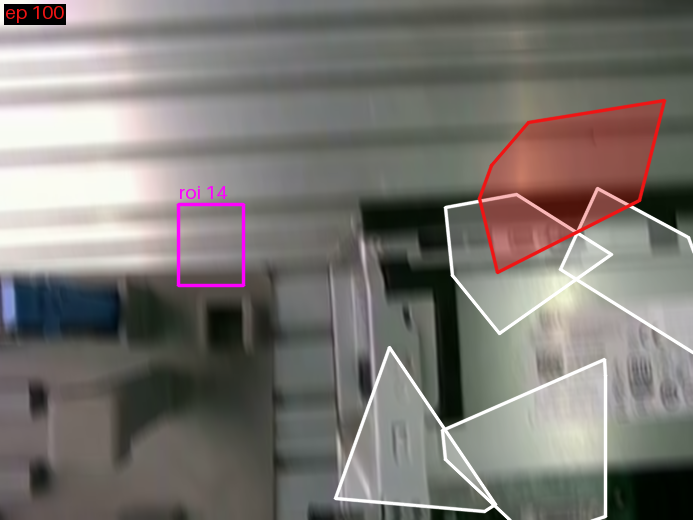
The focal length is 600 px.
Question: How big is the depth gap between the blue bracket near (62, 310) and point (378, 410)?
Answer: ~4.3 cm.

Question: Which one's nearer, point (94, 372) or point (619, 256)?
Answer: Point (619, 256).

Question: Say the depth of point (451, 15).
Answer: ~40.4 cm.

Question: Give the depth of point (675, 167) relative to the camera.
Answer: ~40.9 cm.

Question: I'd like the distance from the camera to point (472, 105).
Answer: ~39.9 cm.

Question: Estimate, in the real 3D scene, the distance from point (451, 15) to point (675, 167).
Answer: ~17.6 cm.

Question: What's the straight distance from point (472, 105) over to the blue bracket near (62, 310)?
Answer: ~28.0 cm.

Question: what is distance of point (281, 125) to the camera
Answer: ~38.6 cm.

